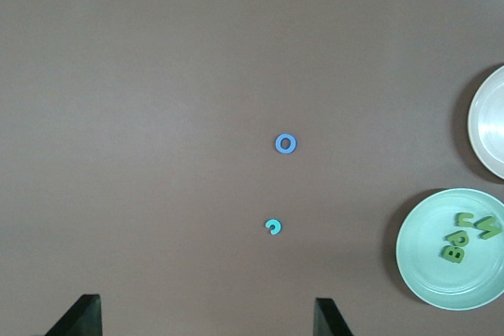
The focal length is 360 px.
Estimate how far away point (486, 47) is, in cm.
57.9
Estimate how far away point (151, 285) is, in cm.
62.3
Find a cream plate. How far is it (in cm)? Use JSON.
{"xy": [501, 133], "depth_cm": 58.1}
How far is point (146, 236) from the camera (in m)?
0.619
